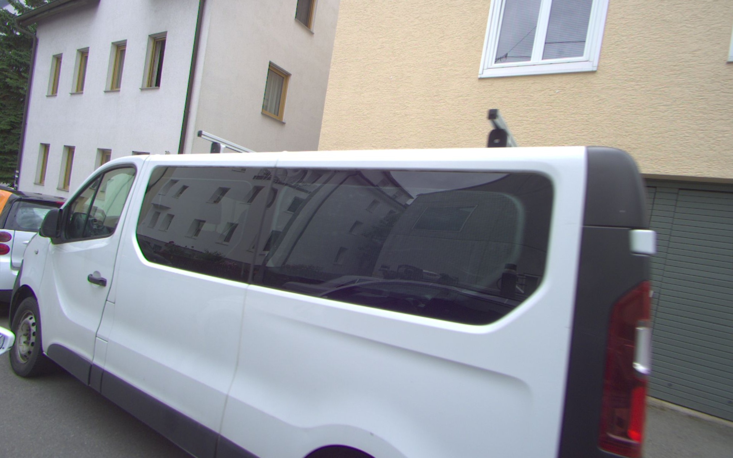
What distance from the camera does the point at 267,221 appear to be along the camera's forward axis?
181 cm

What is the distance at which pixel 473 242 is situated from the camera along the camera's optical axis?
1.31m

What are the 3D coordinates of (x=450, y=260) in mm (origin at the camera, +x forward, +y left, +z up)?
(1350, -295, -73)

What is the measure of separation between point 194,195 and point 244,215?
64cm

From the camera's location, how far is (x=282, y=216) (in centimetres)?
178

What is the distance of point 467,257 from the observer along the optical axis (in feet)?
5.08

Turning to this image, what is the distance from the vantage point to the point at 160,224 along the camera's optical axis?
2456mm

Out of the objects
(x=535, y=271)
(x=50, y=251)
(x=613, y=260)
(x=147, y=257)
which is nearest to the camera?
(x=613, y=260)

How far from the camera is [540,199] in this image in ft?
4.21

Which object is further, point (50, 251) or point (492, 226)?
point (50, 251)

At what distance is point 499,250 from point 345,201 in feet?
2.19

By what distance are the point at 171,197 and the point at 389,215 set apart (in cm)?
179

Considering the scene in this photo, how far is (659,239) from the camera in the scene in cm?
103

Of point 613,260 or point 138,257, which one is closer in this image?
point 613,260

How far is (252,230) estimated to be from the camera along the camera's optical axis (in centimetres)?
191

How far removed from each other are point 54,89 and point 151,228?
14.8 metres

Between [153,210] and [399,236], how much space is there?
6.08 ft

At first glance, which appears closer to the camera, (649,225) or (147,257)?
(649,225)

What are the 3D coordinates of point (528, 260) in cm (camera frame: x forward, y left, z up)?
(125, -53, -7)

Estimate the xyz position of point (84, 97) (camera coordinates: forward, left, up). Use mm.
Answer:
(11285, 8488, 4090)

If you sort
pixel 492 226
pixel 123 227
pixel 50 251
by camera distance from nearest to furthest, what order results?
pixel 492 226
pixel 123 227
pixel 50 251

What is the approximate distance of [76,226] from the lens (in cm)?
304

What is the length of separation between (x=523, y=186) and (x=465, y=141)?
0.24 metres
